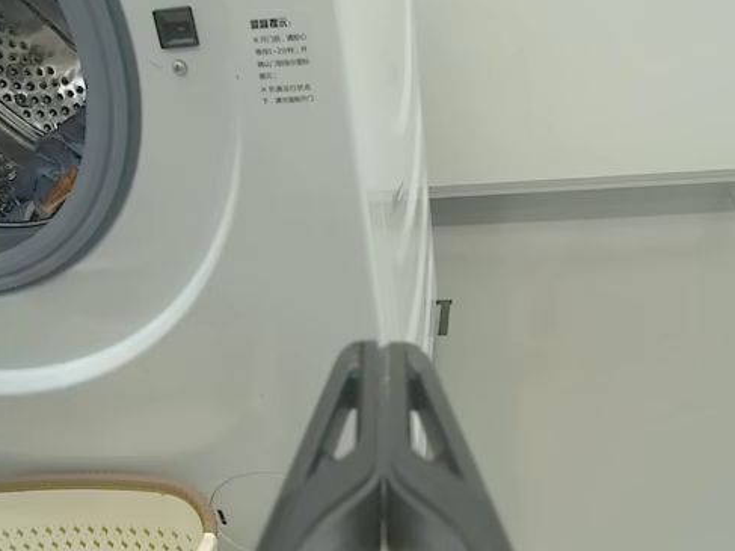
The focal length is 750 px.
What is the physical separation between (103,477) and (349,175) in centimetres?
31.6

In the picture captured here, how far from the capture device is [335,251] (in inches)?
17.25

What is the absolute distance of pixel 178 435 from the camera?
531mm

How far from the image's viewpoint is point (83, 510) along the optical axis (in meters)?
0.561

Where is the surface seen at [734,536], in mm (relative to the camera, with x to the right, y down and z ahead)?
(303, 217, 615)

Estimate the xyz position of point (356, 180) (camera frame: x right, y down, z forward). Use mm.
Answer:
(-7, -52, 413)

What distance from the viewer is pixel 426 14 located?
94.3 centimetres

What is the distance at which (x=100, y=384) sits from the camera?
510mm

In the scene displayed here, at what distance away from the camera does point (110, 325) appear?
501 mm

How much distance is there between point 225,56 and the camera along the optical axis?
1.278 feet

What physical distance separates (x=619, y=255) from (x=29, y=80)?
29.55 inches

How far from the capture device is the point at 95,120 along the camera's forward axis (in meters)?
0.423

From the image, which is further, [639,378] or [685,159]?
[685,159]

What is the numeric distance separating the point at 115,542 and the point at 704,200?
93.9 centimetres

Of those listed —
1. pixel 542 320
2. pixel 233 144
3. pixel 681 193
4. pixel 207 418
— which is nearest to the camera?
pixel 233 144

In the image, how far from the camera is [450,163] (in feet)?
3.423

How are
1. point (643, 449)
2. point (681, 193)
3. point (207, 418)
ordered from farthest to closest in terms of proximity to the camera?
point (681, 193) > point (643, 449) > point (207, 418)

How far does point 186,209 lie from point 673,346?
0.603 m

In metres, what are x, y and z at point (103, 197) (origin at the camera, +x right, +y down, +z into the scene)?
(-0.162, -0.048, 0.451)

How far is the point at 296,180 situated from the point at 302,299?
80mm

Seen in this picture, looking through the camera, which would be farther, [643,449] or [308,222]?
[643,449]

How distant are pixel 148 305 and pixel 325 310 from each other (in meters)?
0.122

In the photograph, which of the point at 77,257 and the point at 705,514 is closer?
the point at 77,257
